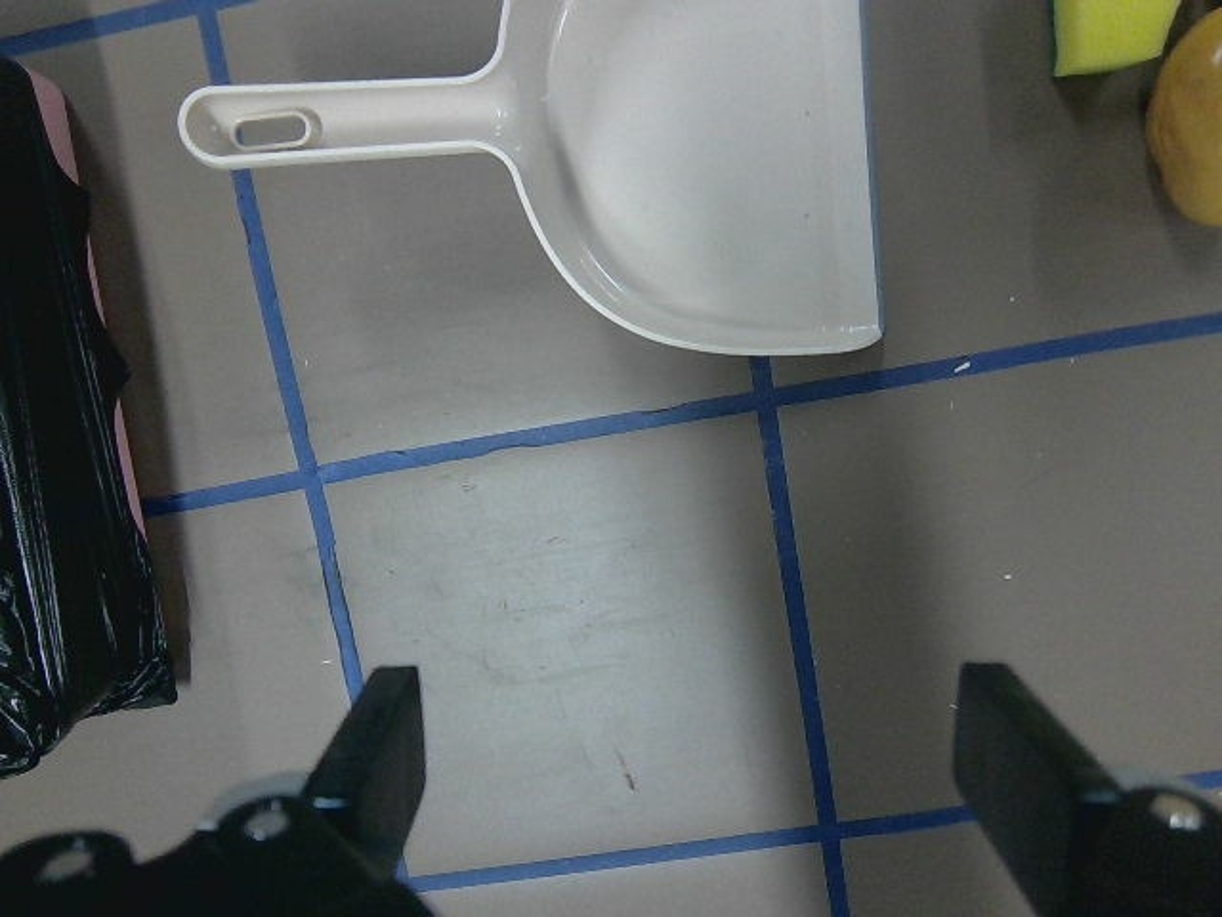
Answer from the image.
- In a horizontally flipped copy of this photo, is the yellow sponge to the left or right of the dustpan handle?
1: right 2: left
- 2
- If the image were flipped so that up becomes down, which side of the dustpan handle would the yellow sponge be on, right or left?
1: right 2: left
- 1
